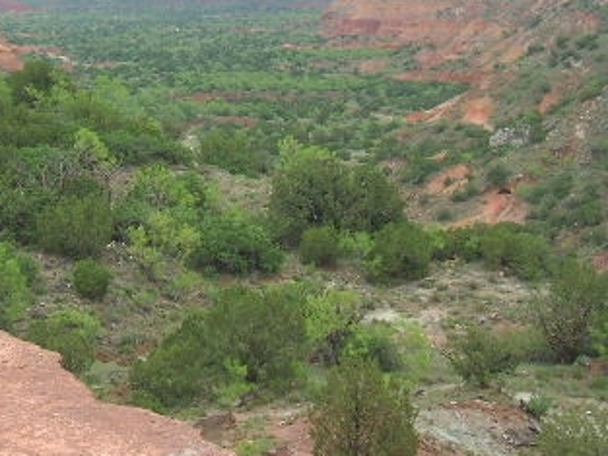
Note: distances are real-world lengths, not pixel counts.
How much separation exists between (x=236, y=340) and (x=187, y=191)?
13349 mm

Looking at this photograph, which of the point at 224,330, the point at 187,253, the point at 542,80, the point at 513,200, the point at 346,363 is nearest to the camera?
the point at 346,363

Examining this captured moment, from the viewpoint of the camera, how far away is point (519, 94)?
217 ft

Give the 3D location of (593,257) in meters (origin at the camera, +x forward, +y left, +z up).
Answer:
(36.85, -10.50, -1.02)

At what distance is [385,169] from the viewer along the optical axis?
54.5 m

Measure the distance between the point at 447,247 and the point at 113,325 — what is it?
499 inches

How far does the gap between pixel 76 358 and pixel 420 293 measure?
41.3ft

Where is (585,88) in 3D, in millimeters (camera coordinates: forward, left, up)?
(58508, -16440, 8228)

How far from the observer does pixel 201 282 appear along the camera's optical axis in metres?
26.1

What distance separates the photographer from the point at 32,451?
983cm

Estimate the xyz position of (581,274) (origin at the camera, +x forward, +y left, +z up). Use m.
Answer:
(22.67, -6.20, -1.02)

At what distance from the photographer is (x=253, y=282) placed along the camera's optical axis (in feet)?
88.9

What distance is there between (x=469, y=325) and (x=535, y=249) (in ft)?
26.5

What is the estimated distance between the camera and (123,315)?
23.1 m

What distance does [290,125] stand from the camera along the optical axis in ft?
243

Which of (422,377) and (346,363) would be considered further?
(422,377)

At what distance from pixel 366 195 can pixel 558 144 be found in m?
21.3

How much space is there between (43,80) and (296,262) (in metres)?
19.3

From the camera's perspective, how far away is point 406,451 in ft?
40.6

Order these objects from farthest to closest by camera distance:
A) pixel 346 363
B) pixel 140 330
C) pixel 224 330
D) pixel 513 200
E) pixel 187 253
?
pixel 513 200 > pixel 187 253 > pixel 140 330 > pixel 224 330 > pixel 346 363

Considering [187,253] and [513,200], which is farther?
[513,200]

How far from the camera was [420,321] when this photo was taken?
2510cm

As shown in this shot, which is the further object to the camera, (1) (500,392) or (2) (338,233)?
(2) (338,233)
